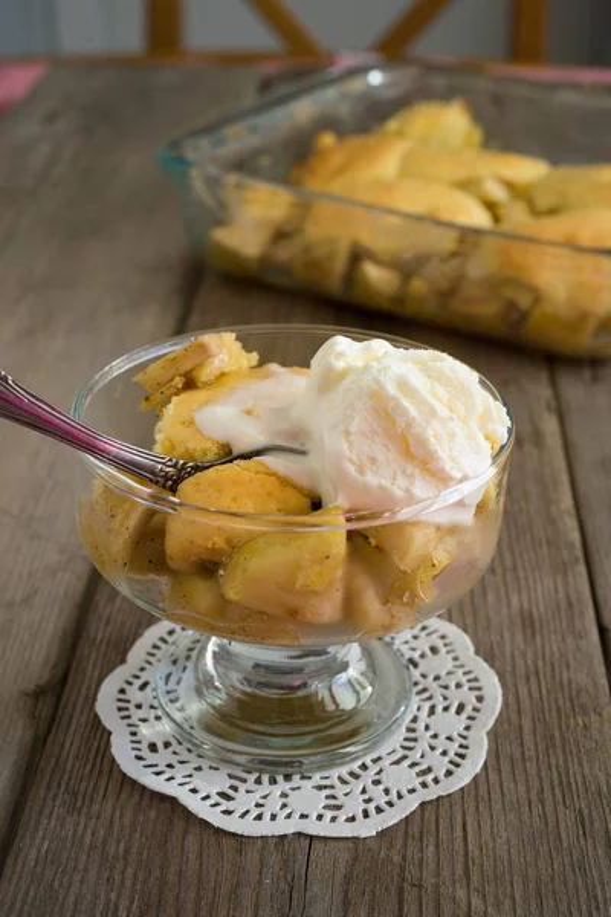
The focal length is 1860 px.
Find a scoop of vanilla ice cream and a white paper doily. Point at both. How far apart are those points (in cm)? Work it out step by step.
Scoop of vanilla ice cream: at (394, 424), depth ≈ 43.7 cm
White paper doily: at (320, 795), depth ≈ 45.1 cm
Difference in the image plane ≈ 9.2 cm
Depth difference = 45.1 - 43.7 = 1.4 cm
Straight-line distance = √(difference in the image plane² + depth difference²) = √(9.2² + 1.4²) = 9.3 cm
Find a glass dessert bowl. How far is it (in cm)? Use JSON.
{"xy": [275, 557], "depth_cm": 42.1}
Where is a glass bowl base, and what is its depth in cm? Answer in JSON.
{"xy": [284, 702], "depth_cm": 48.0}
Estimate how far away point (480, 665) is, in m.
0.501
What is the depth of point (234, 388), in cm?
48.2
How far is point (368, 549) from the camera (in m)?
0.428
